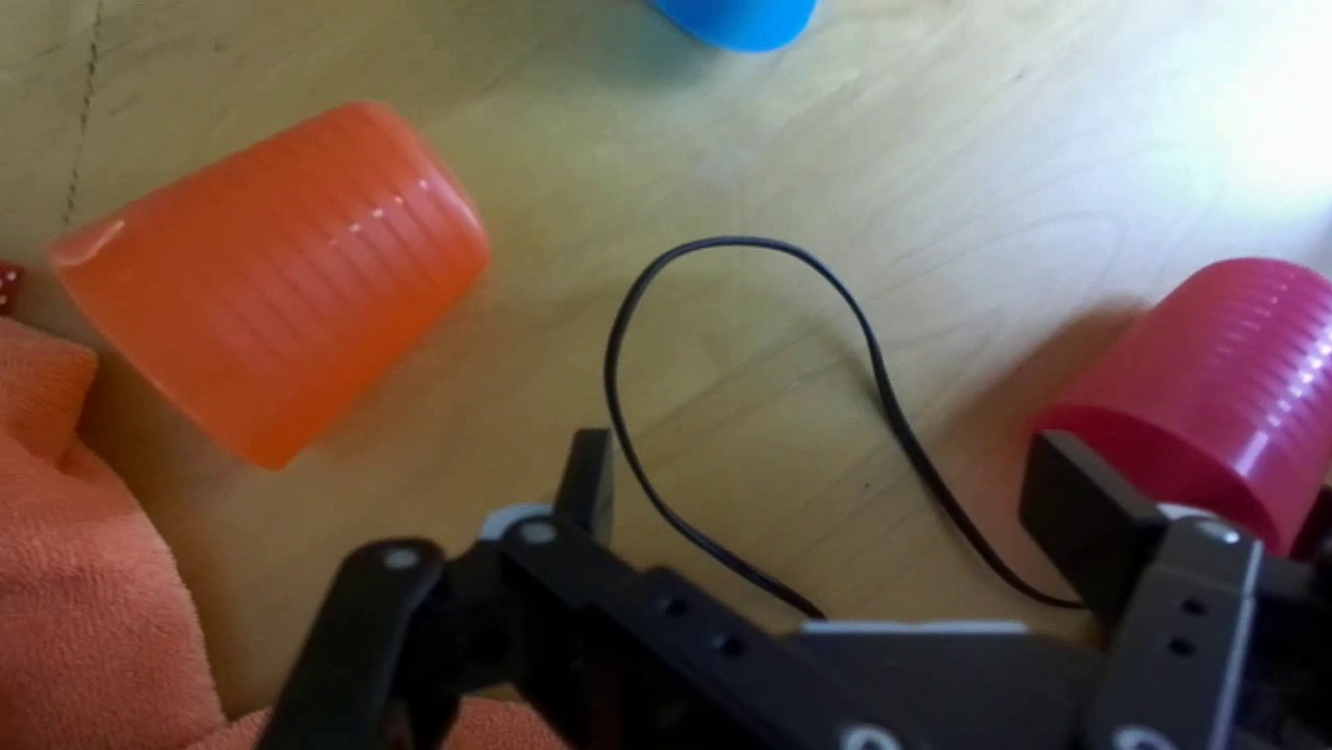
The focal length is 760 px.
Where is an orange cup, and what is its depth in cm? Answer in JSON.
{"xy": [276, 288], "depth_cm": 17.9}
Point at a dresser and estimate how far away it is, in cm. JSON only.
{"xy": [735, 353], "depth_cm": 26.2}
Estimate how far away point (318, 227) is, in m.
0.185
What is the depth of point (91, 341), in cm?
23.4
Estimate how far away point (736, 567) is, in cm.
25.5
